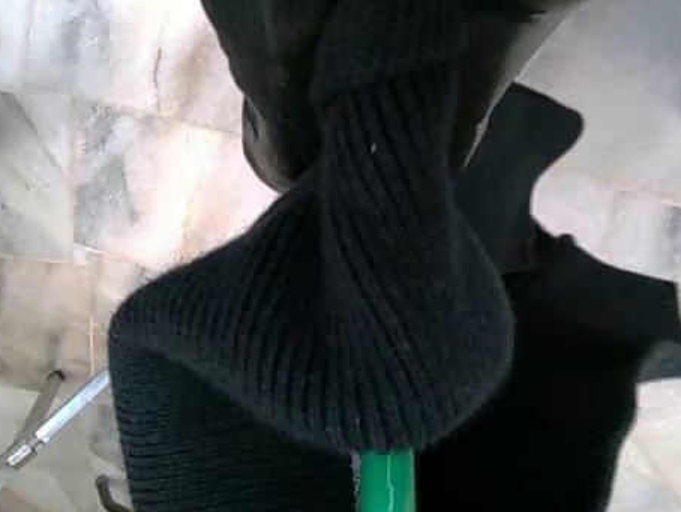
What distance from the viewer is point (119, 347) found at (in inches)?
3.75

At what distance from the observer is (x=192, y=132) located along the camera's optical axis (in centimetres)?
88.4

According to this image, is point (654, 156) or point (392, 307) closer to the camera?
point (392, 307)

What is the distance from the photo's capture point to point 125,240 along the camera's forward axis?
0.992 m

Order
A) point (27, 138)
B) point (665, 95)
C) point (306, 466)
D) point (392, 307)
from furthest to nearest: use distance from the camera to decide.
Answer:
point (27, 138) > point (665, 95) > point (306, 466) > point (392, 307)

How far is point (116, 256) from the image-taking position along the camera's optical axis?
100.8 cm

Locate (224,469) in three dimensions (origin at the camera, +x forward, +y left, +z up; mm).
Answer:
(97, 18, -33)

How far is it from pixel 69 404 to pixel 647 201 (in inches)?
31.84

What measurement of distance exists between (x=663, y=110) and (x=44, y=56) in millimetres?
857

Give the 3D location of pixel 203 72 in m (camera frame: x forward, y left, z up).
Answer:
(0.843, 0.194, 0.259)

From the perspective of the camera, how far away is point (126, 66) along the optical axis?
2.840ft

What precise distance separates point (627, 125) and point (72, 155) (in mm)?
805

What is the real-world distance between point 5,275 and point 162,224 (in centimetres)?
35.6

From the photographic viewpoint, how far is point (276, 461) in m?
0.096

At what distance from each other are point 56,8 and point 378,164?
3.170 feet

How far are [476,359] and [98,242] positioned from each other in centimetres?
103.5

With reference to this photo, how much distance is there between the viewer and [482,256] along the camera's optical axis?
63 mm

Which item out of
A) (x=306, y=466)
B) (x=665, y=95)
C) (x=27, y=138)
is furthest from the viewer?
(x=27, y=138)

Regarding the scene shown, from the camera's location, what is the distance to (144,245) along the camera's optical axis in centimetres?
98.5

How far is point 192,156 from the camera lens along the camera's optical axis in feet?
2.952

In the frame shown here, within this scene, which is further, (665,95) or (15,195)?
(15,195)

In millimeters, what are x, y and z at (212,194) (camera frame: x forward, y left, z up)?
(918, 195, 94)

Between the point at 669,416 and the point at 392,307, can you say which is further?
the point at 669,416
